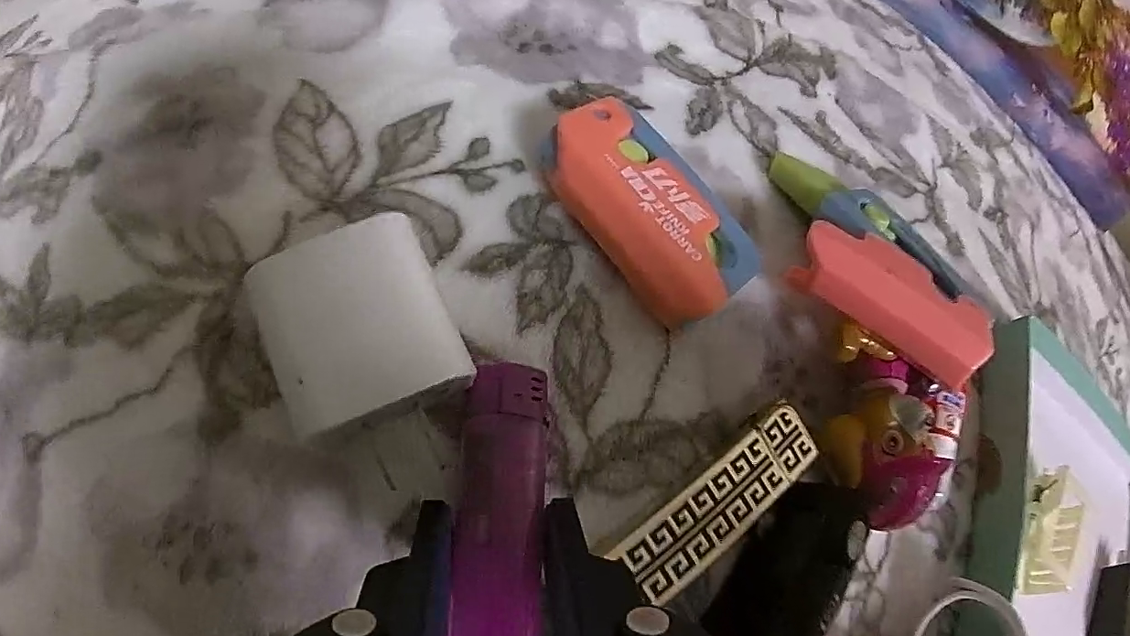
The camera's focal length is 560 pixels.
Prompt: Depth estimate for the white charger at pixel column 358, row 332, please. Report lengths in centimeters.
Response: 11.6 centimeters

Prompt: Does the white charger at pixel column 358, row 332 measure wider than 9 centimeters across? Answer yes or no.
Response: no

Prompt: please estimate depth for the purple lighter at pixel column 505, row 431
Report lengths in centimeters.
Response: 12.8 centimeters

